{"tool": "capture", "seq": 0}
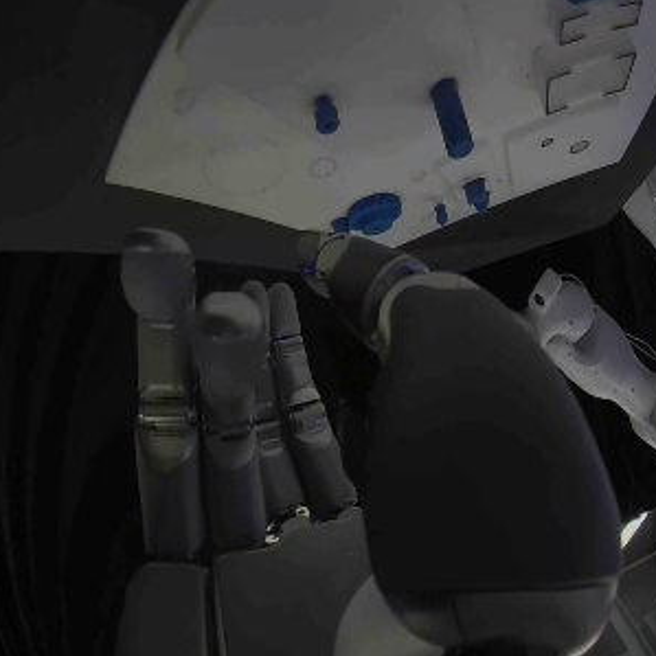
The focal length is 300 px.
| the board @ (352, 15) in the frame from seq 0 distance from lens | 4.0 inches |
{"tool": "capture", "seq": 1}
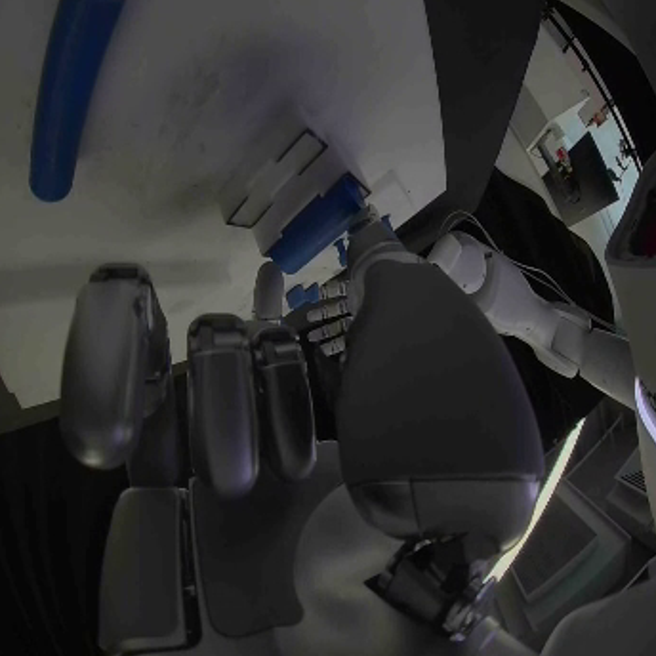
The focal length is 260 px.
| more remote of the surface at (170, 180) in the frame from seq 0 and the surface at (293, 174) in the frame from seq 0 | the surface at (293, 174) in the frame from seq 0 |
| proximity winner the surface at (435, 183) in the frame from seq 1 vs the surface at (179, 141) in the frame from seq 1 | the surface at (179, 141) in the frame from seq 1 |
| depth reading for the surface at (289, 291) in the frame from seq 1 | 11.5 inches |
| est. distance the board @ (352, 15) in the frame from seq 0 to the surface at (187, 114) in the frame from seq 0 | 4.0 inches |
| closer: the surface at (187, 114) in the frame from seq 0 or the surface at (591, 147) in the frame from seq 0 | the surface at (187, 114) in the frame from seq 0 |
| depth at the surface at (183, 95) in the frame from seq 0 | 5.3 inches |
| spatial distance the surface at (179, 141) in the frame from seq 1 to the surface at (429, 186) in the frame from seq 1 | 10.2 inches |
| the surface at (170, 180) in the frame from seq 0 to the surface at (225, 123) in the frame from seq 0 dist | 2.5 inches |
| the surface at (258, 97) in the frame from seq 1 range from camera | 3.0 inches |
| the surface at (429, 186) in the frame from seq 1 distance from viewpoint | 10.1 inches |
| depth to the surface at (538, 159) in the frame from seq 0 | 9.3 inches |
